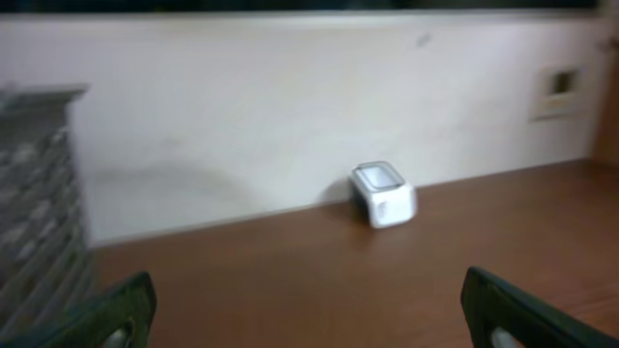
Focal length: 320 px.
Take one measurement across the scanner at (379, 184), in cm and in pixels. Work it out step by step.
Physical span ≈ 13.8 cm
Opposite edges: (375, 161), (389, 227)
Apparent span = √((389 − 375)² + (227 − 161)²) = 67 px
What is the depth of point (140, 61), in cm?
51.8
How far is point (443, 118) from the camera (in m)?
0.722
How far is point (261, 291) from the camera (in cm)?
42.7
